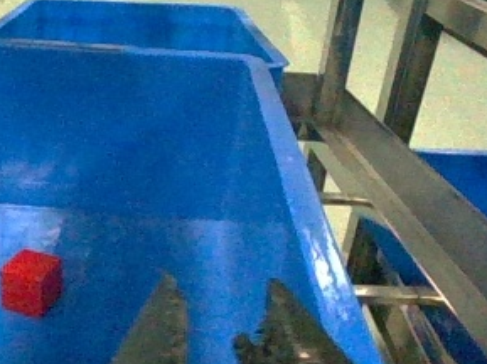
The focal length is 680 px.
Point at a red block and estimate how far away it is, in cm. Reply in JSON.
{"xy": [31, 278], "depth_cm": 50.9}
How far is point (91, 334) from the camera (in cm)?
50.7
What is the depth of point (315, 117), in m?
1.081
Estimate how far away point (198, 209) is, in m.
0.670
